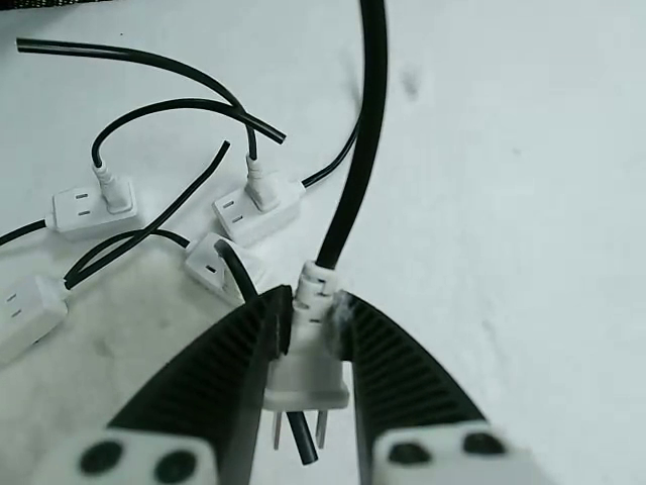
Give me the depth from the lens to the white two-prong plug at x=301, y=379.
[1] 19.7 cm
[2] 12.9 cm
[2]
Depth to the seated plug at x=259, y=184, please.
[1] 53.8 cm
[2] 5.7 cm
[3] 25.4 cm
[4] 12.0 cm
[3]
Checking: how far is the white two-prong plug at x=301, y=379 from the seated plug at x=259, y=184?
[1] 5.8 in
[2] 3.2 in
[1]
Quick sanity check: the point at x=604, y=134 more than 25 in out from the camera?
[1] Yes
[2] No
[2]
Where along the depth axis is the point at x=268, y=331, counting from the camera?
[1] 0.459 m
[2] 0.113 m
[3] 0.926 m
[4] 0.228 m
[2]
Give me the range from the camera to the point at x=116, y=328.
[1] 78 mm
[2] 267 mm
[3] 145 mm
[2]
